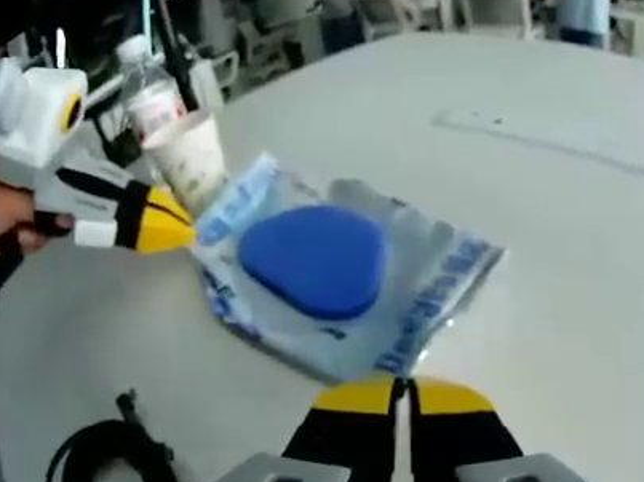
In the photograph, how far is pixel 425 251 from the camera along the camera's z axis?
0.584 feet

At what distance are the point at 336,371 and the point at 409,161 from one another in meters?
0.196

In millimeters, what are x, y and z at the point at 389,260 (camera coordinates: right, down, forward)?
(37, 11, 184)

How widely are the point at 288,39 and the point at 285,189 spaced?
438.1cm

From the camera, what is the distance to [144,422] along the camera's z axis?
15.8cm

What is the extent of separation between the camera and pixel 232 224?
262mm

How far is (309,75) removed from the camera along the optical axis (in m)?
0.625

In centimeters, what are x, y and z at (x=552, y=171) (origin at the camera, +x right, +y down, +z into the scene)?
(17.9, -5.5, 21.8)

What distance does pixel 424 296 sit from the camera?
0.155 metres

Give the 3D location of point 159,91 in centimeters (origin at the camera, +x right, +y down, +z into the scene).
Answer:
(-17.0, -14.2, 28.6)

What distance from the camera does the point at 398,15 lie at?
2299 mm

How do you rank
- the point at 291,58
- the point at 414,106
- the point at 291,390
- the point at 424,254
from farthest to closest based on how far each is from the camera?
the point at 291,58
the point at 414,106
the point at 424,254
the point at 291,390

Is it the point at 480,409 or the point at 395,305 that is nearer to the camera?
the point at 480,409

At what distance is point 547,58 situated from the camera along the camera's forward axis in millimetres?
451

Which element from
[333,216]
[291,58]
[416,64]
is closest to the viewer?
[333,216]

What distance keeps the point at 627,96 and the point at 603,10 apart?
2.165m

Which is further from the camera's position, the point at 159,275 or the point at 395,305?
the point at 159,275

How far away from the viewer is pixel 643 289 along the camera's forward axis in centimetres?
12.2

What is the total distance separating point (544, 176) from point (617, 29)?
118.27 inches

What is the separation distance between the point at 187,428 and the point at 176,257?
0.492 ft

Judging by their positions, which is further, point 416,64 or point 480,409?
point 416,64

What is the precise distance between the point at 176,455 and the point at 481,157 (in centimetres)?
30.4

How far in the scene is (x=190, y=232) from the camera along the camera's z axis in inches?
9.57
